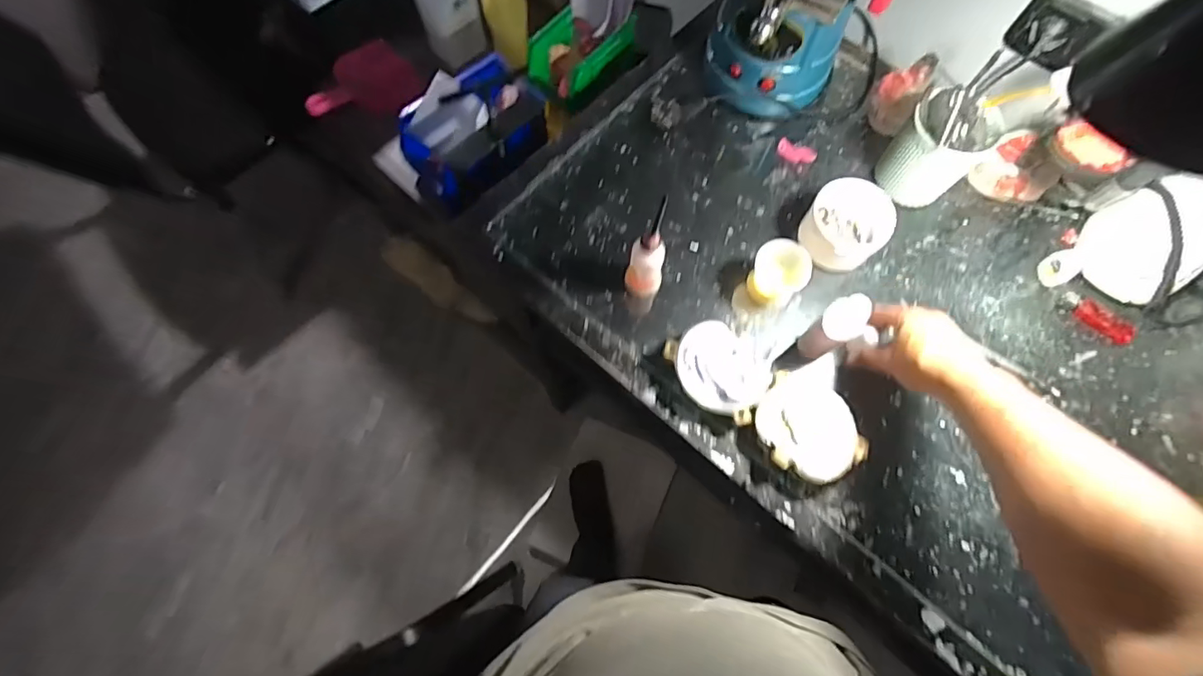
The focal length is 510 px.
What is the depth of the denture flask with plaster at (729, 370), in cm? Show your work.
Edge pixels: (680, 337), (759, 403)
Physical size ~ 11.6 cm
Apparent size = sqrt((759 - 680)**2 + (403 - 337)**2) = 103 px
Distance = focal length * physical size / apparent size = 510 * 11.6 / 103 = 57.4 cm
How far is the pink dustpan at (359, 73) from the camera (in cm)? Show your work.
Edge pixels: (311, 94), (421, 94)
Physical size ~ 20.5 cm
Apparent size = 421 - 311 = 110 px
Distance = focal length * physical size / apparent size = 510 * 20.5 / 110 = 95.0 cm
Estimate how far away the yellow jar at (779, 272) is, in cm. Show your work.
Edge pixels: (779, 238), (779, 306)
Physical size ~ 8.1 cm
Apparent size = 306 - 238 = 68 px
Distance = focal length * physical size / apparent size = 510 * 8.1 / 68 = 60.8 cm
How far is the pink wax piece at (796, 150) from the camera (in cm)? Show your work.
Edge pixels: (777, 145), (815, 161)
Physical size ~ 5.5 cm
Apparent size = sqrt((815 - 777)**2 + (161 - 145)**2) = 41 px
Distance = focal length * physical size / apparent size = 510 * 5.5 / 41 = 68.4 cm
